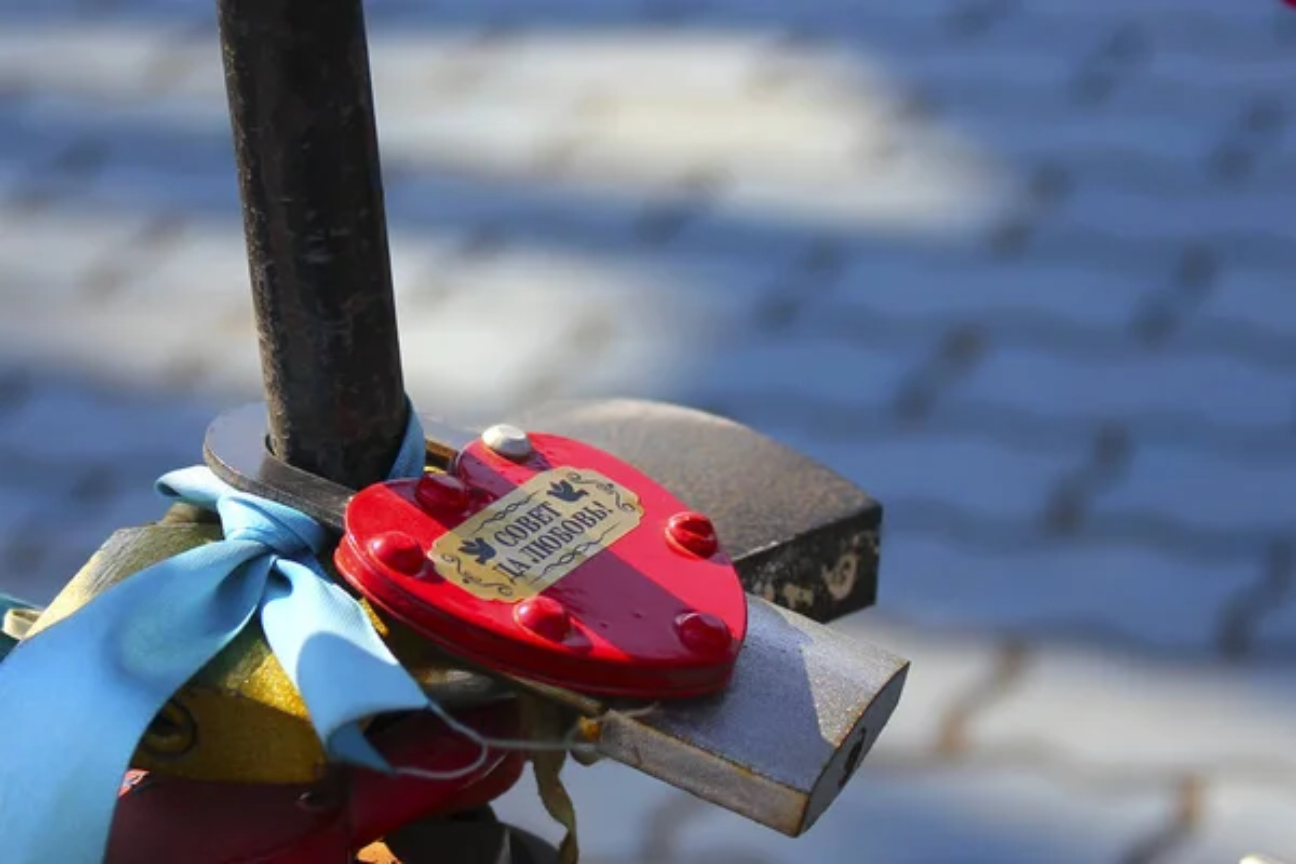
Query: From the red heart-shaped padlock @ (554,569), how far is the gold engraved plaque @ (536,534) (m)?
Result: ~0.009 meters
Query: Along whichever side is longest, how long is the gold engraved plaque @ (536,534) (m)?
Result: ~0.034 meters
